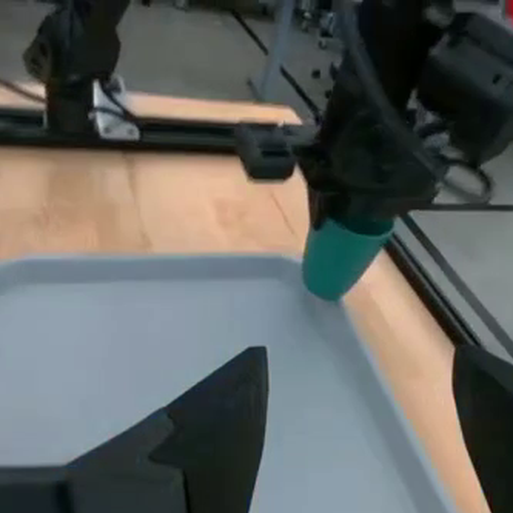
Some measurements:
Q1. How far must I translate sideways so my jaws align with the tray at pixel (x=80, y=338)? Report lengths in metres.
A1. 0.210 m left.

Q2. How much space is there between your fingertips and the cup? Report lengths in metres.
A2. 0.333 m.

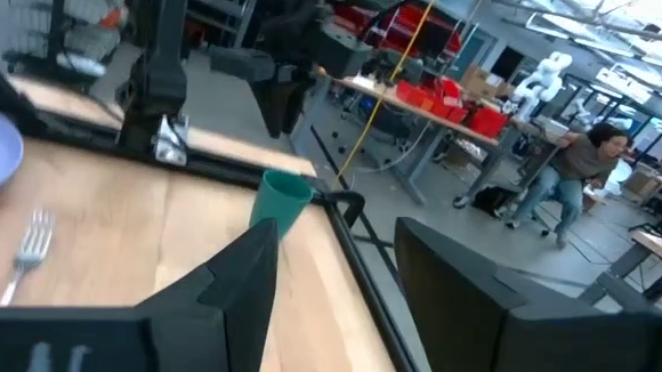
Q3. How far must I translate sideways so my jaws align with the cup? Report lengths in metres.
A3. 0.033 m left.

Q4. How much space is there between your fingertips and the fork? Report lengths in metres.
A4. 0.404 m.

